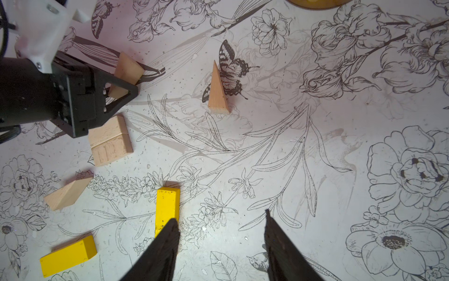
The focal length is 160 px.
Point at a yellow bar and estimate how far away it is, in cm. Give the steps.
Position in the image: (78, 252)
Edge pixels: (64, 247), (72, 266)
Size in pixels = sqrt((72 - 64)^2 + (266 - 247)^2) = 21 px
True size ≈ 3.1 cm
Depth = focal length * true size / size in pixels = 160 * 3.1 / 21 = 23.6 cm
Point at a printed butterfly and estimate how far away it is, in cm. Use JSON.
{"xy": [234, 68], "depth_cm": 23.1}
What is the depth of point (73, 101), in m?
0.158
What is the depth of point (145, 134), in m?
0.251
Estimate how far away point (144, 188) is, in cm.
24.7
